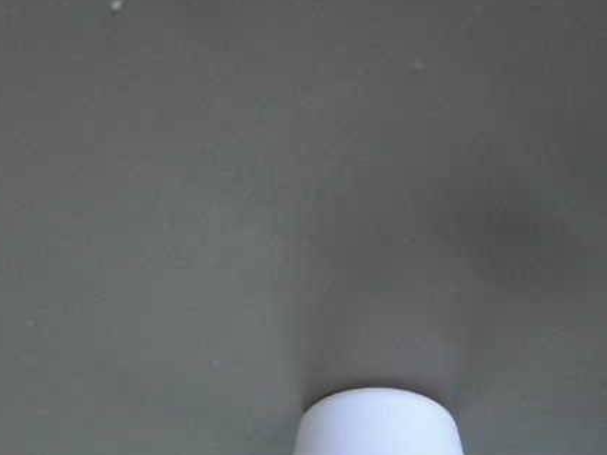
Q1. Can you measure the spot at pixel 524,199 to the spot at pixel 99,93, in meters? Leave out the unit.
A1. 0.096

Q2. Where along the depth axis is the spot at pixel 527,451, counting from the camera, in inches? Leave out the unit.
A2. 10.0

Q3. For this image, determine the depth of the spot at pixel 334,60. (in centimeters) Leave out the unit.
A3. 12.5

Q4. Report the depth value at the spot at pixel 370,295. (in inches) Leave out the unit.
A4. 7.1

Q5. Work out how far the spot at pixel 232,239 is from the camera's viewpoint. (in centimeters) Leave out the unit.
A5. 16.5

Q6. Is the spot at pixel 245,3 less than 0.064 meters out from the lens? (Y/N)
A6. N

